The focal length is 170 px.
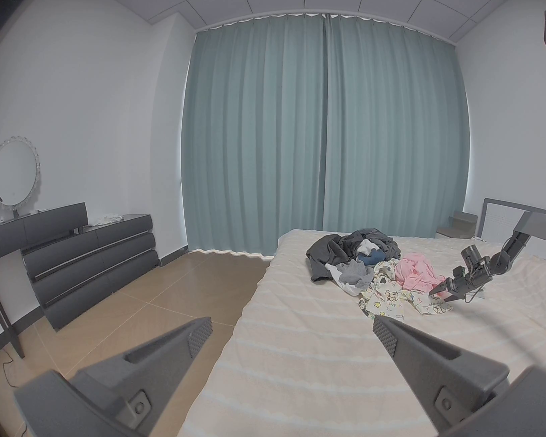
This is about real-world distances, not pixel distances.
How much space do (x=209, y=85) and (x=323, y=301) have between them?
2307 millimetres

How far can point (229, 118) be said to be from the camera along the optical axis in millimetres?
1701

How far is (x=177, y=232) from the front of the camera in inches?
74.91

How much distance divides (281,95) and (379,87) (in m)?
0.993

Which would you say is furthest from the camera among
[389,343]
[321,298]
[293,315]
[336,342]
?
[321,298]

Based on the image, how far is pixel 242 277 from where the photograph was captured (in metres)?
1.494

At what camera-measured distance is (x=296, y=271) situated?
0.736 metres

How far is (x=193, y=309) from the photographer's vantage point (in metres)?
1.036

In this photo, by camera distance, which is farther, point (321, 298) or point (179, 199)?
point (179, 199)

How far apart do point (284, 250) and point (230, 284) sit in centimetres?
66.0

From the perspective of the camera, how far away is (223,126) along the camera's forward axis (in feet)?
5.677

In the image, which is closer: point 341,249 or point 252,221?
point 341,249

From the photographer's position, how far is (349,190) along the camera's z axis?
1555 mm

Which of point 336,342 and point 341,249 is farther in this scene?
point 341,249

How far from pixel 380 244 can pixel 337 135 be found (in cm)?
123.5

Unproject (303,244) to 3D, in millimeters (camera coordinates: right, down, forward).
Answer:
(193, 164, 1088)

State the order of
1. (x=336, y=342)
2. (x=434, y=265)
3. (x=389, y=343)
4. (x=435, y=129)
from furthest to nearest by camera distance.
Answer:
1. (x=435, y=129)
2. (x=434, y=265)
3. (x=336, y=342)
4. (x=389, y=343)

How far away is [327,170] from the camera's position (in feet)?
5.079

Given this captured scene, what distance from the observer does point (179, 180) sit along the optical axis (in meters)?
1.882

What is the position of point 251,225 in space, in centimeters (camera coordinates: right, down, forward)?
(-23.5, 7.8, 187.4)

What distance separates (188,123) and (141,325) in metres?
1.989

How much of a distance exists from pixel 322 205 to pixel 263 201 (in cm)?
58.5

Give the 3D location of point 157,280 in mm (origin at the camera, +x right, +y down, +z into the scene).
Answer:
(-1060, 539, 1366)
